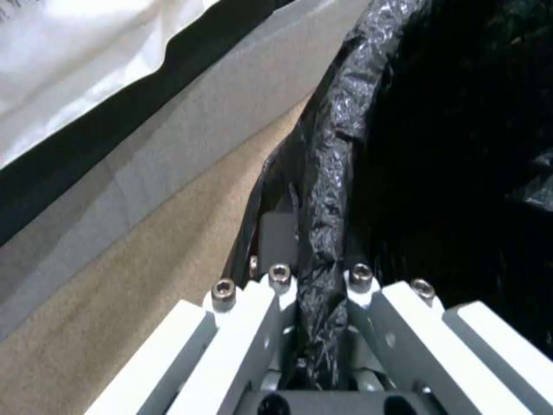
Question: Is point (228, 225) in front of the trash bin @ (449, 144), as seen from the camera? Write 1 for yes and 0 for no.
Answer: 0

Question: Is point (46, 266) in front of point (105, 108), as seen from the camera? Write 1 for yes and 0 for no.
Answer: 0

Question: Is point (409, 15) in front of point (60, 213), as seen from the camera? Write 1 for yes and 0 for no.
Answer: 1

Question: I want to know how far point (42, 389) is from the camera. Roughly is fine.
Answer: 378 millimetres

Question: Point (124, 347) is how far from the camera? Roughly is fine.
Answer: 413 millimetres

